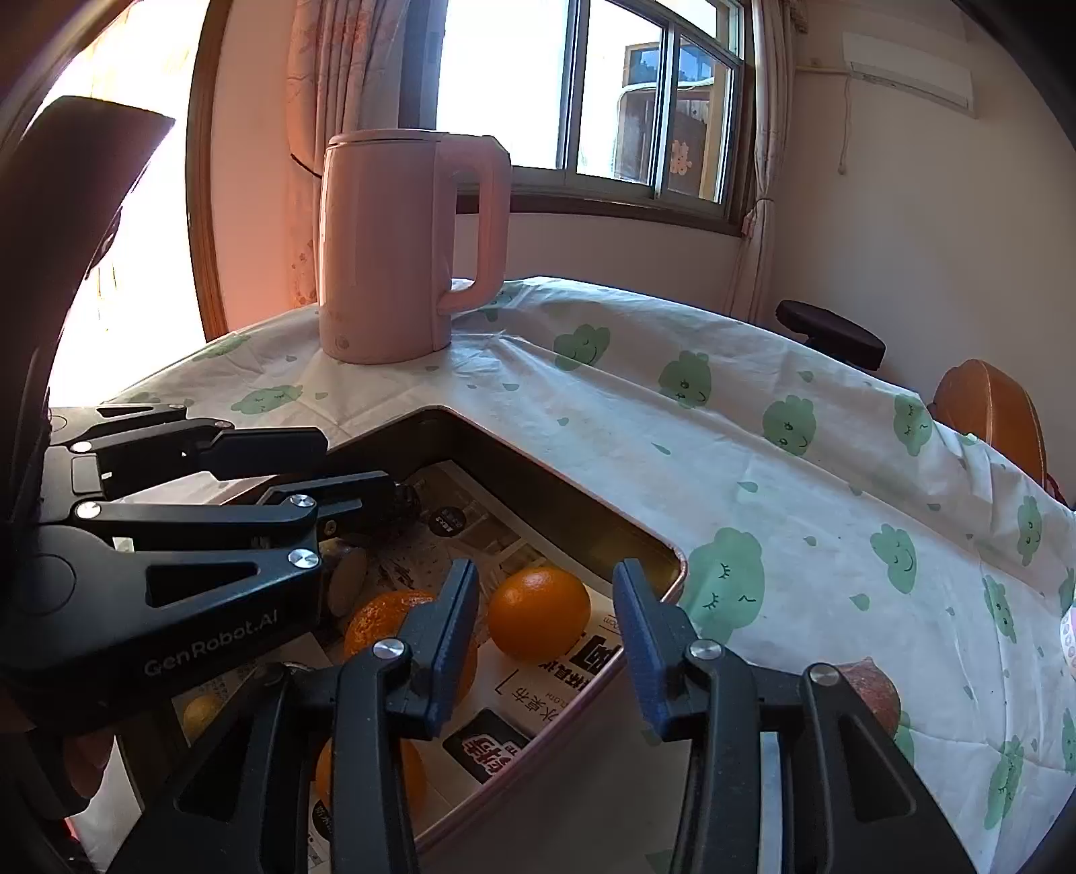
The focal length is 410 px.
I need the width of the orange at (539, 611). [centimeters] Best guess: 3.3 cm.
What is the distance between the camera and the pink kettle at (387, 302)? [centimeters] It's roughly 32.2 cm from the lens.
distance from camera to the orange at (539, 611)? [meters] Somewhere near 0.116 m.
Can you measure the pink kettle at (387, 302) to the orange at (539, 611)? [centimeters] Roughly 30.7 cm in a straight line.
